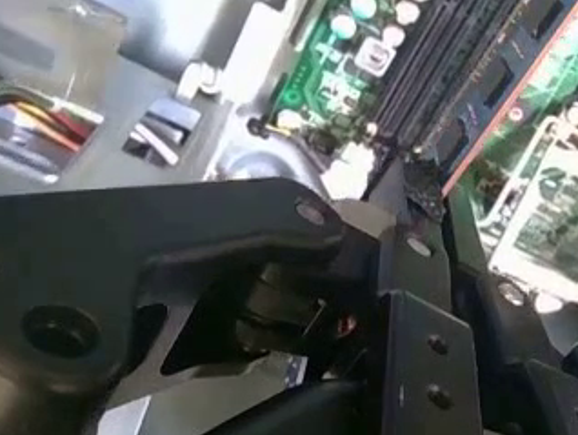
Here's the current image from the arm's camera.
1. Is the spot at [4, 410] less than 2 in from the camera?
Nope
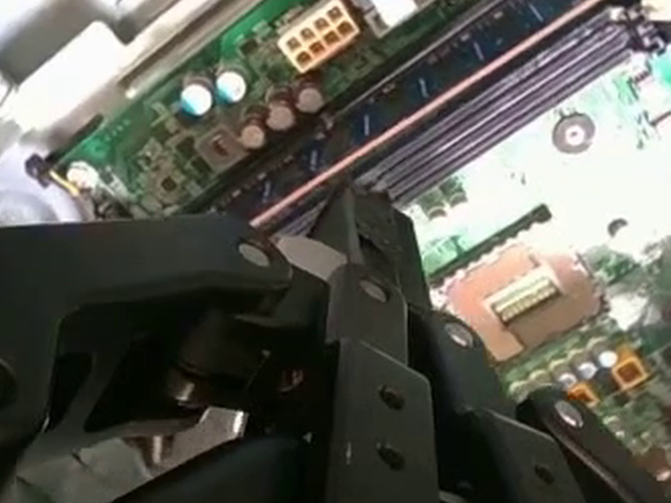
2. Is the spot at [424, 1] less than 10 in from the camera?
Yep
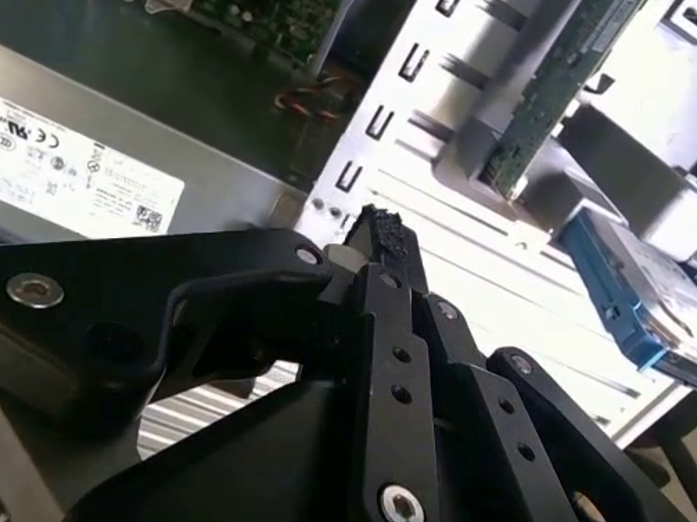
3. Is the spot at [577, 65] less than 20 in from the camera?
Yep
